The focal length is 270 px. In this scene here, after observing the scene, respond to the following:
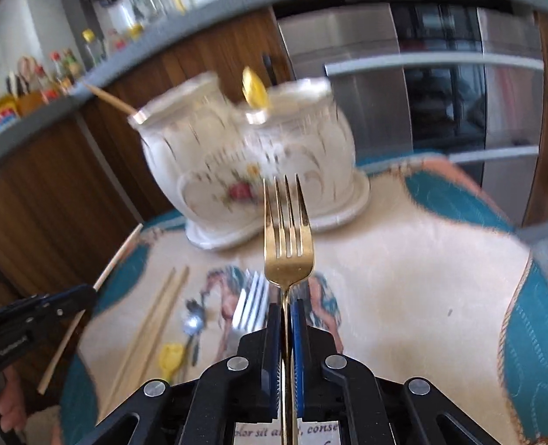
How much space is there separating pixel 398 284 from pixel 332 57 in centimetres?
40.5

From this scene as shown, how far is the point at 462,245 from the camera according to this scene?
168 mm

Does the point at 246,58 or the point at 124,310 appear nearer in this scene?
the point at 124,310

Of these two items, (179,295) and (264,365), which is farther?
(179,295)

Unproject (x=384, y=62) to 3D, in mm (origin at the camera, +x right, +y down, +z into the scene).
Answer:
(176, -267, 357)

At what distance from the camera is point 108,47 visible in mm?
700

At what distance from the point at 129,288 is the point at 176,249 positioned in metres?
0.072

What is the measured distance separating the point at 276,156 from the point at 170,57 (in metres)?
0.398

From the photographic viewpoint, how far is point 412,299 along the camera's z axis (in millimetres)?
154

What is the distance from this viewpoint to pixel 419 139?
0.478 m

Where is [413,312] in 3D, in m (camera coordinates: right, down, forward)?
(0.088, 0.055, 0.146)

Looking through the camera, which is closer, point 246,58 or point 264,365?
point 264,365

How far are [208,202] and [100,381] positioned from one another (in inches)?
7.61

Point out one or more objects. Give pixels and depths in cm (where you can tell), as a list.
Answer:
- small yellow spoon (171, 358): 17.6 cm
- silver fork (252, 305): 19.7 cm
- gold fork (288, 236)
- chopstick (117, 257)
- cloth (418, 288): 15.8 cm
- pot (217, 166): 19.6 cm

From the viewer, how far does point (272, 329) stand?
9.2 centimetres

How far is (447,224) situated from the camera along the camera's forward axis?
0.190 meters

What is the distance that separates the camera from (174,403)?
6.3 cm

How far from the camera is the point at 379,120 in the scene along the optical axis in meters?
0.462
